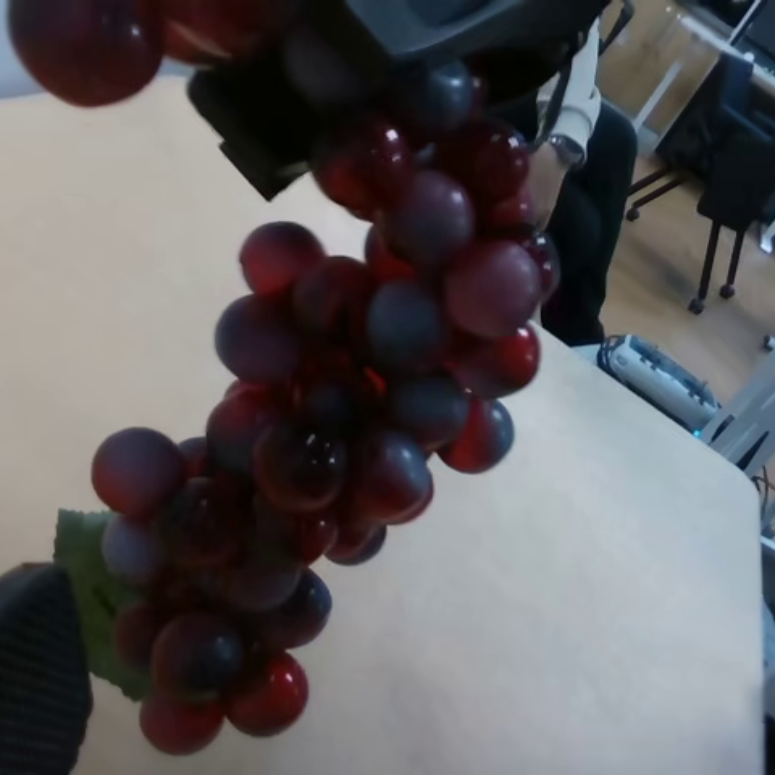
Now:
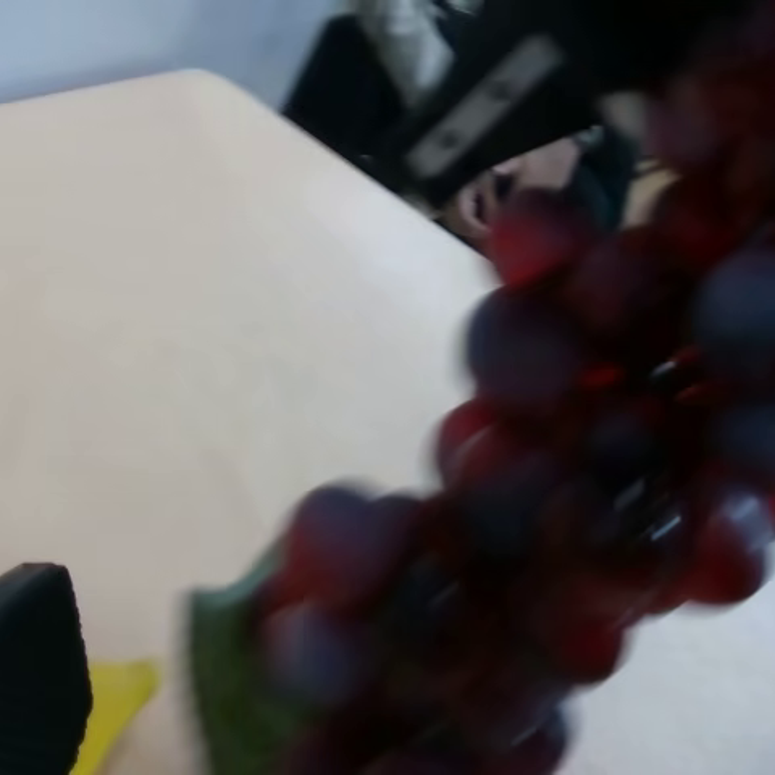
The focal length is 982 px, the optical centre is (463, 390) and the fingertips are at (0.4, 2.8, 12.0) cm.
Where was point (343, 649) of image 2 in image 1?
[141, 544]
